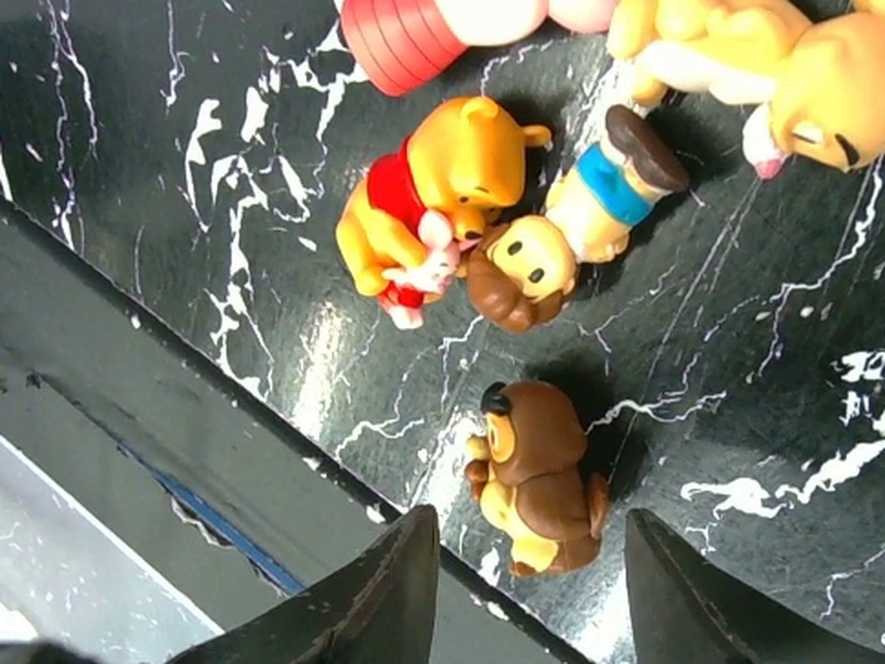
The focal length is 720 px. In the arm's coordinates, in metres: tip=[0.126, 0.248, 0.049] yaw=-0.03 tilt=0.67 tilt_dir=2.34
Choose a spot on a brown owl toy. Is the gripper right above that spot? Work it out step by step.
Brown owl toy: pixel (528, 489)
Where the gripper would land: (563, 486)
Offset right in the picture ≈ -0.007 m
Offset up in the picture ≈ 0.000 m
Picture right, in the arm's axes = (cos(yaw), sin(yaw)) = (cos(-0.03), sin(-0.03)) = (1.000, -0.030)
Picture up, in the arm's axes = (-sin(yaw), cos(yaw)) = (0.030, 1.000)
Move = offset right * picture right + offset up * picture up = -0.007 * (1.000, -0.030) + 0.000 * (0.030, 1.000) = (-0.007, 0.000) m
New position = tip + move = (0.126, 0.248) + (-0.007, 0.000) = (0.119, 0.248) m
Distance to move = sqrt((-0.007)^2 + 0.000^2) = 0.007 m
Lined up (within 0.02 m)? 0.007 < 0.02, so yes
